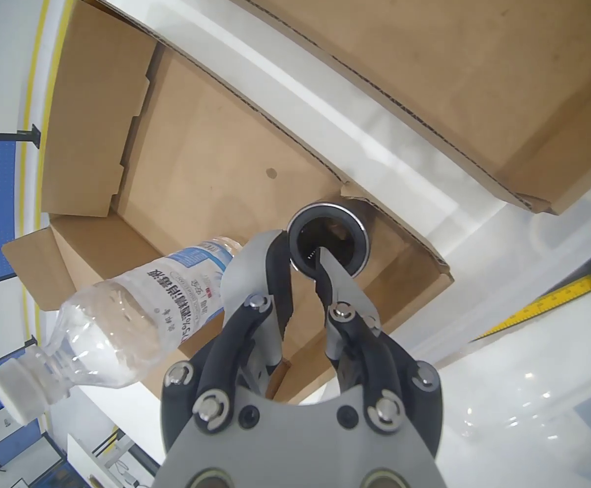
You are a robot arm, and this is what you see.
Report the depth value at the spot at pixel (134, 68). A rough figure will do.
20 cm
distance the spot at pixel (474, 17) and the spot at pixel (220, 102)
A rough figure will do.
19 cm
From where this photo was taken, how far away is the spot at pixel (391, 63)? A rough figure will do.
16 cm
